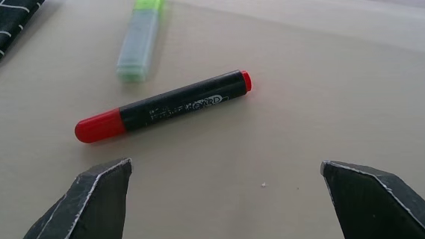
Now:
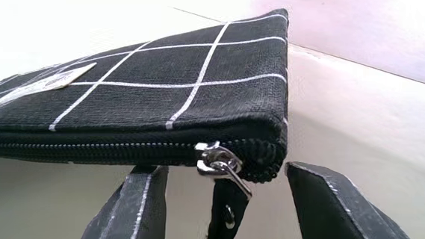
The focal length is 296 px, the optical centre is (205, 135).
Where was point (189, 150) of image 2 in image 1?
moved
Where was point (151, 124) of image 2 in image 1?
out of view
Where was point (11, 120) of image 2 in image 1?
out of view
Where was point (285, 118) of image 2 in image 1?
moved
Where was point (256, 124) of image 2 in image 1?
moved
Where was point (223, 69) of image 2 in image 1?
moved
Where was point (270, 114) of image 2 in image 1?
moved
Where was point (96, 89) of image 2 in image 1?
out of view
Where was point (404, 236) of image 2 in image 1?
on the gripper
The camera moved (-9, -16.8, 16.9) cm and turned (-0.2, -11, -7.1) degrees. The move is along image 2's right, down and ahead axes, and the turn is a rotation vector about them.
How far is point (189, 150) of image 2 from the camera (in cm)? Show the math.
Same point in image 1: it moved, so can't triangulate
Depth ≈ 7.8 cm
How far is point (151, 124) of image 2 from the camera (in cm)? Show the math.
Same point in image 1: out of view, so can't triangulate
Depth ≈ 8.1 cm
